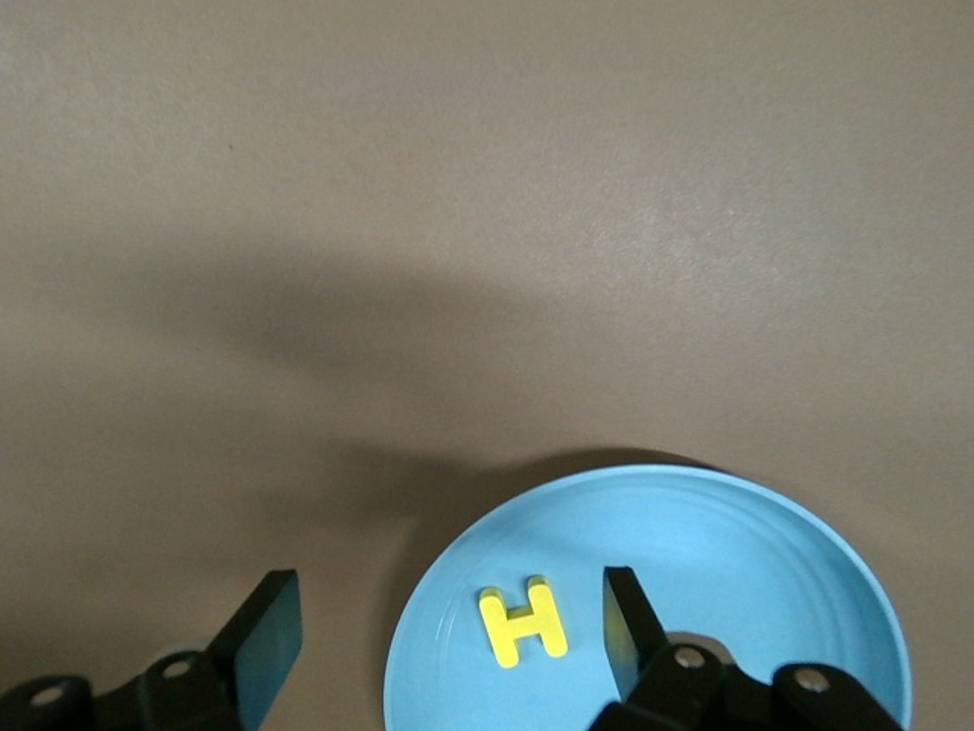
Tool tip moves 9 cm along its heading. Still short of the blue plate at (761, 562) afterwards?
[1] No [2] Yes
1
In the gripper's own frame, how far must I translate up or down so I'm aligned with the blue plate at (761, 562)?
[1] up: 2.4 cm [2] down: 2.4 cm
2
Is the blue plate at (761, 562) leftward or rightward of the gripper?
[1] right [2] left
1
